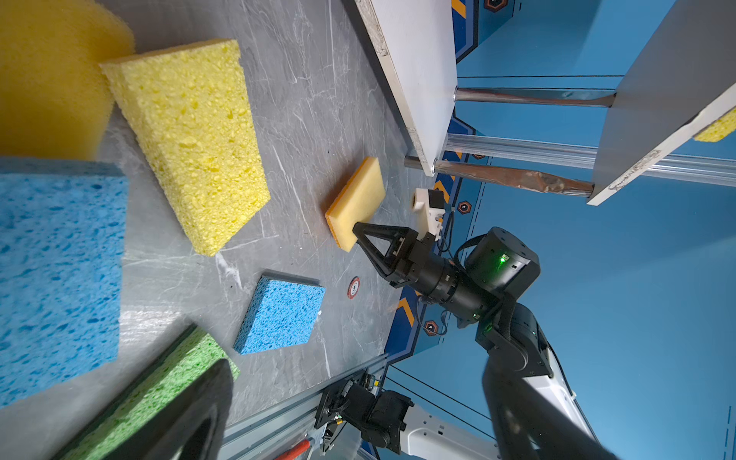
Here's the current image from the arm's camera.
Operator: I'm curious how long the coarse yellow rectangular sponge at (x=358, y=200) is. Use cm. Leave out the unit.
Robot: 12.1
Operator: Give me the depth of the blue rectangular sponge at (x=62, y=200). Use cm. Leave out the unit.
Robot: 10.5
